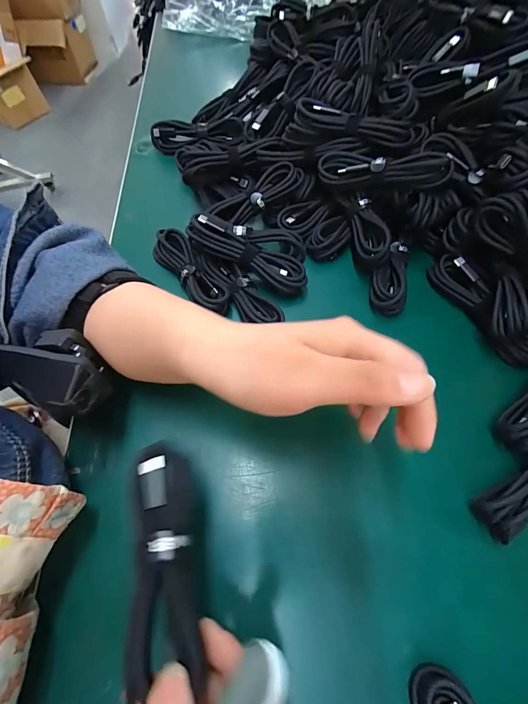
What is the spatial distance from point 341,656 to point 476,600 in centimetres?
10.0

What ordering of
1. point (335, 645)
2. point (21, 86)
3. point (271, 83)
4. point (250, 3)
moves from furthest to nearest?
point (21, 86) > point (250, 3) > point (271, 83) > point (335, 645)

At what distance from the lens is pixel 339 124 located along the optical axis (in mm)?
305

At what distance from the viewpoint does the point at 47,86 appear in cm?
189.2

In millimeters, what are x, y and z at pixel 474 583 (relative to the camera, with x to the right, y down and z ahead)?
(145, 160, 219)

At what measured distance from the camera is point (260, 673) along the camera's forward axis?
0.402 ft

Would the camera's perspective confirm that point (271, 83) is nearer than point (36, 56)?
Yes

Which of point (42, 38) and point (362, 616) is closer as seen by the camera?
point (362, 616)

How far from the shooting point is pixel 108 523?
0.716 ft

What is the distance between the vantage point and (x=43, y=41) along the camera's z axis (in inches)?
70.64

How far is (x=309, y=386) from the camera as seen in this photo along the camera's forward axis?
0.439 feet

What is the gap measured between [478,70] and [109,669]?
53.5 centimetres

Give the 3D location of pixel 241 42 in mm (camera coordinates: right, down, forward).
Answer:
(-40, -540, 557)

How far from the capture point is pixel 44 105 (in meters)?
1.860

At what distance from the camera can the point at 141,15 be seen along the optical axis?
671 mm

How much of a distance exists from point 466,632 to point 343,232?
32.2 centimetres

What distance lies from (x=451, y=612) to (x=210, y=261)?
1.078ft

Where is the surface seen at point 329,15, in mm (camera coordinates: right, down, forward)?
(85, -434, 412)

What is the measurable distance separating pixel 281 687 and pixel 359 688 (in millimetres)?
138

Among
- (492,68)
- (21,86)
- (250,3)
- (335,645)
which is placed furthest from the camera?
(21,86)

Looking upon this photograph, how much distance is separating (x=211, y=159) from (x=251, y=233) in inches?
3.77

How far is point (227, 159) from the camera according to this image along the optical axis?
333 millimetres
